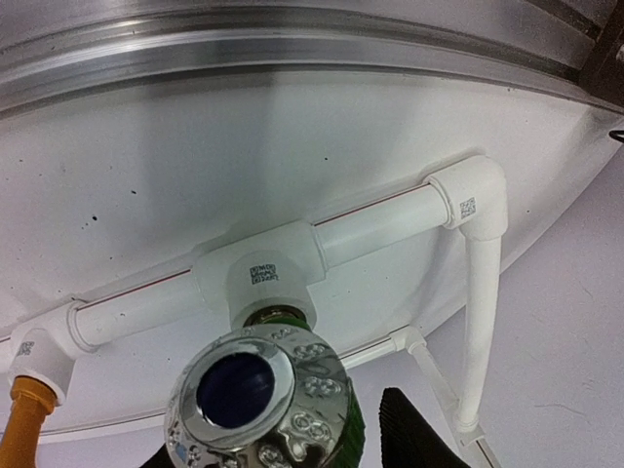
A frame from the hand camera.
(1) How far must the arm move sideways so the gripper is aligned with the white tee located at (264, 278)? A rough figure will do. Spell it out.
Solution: Twenty millimetres to the left
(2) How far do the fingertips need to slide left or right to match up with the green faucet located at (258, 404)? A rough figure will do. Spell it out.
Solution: Thirteen millimetres to the left
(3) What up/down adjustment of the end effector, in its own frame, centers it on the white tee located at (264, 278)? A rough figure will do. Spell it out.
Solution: Three millimetres up
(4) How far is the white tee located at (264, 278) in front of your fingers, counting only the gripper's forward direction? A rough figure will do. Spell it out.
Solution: Sixty-five millimetres
